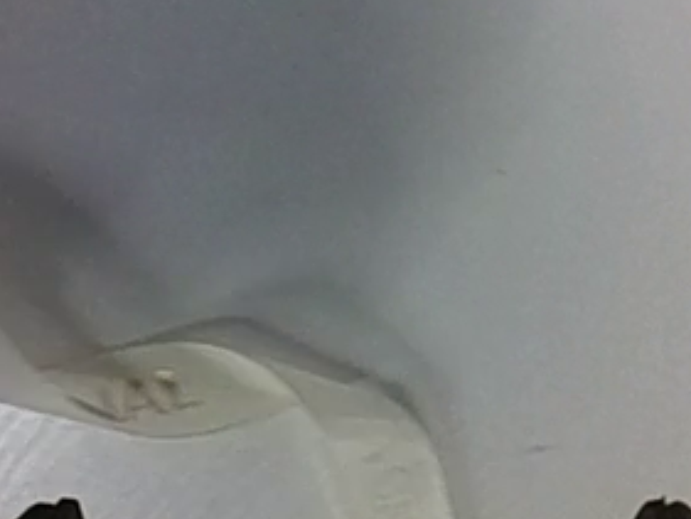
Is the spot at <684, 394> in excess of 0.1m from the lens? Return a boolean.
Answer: True
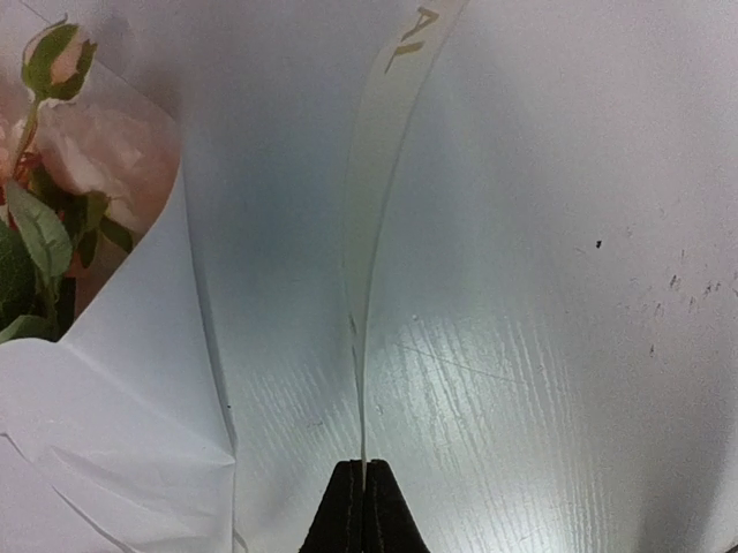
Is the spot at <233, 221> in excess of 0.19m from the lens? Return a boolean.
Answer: False
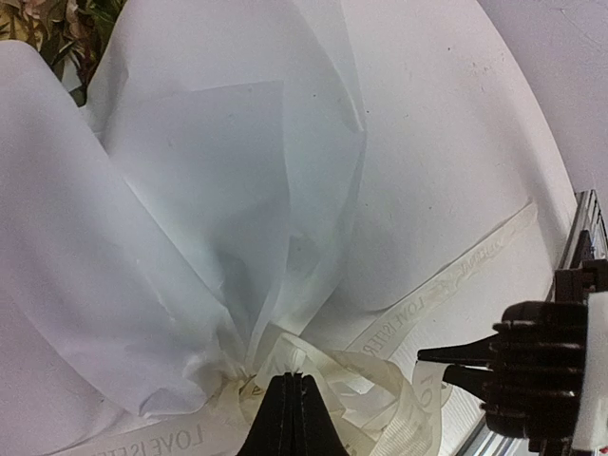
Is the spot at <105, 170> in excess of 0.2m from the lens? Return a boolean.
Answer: False
